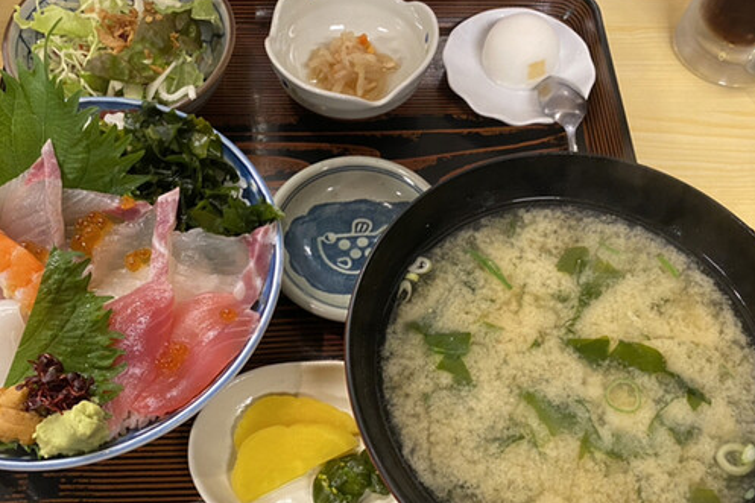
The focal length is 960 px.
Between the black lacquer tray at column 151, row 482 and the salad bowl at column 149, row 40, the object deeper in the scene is the salad bowl.
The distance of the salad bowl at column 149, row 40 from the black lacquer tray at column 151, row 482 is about 26.3 cm.
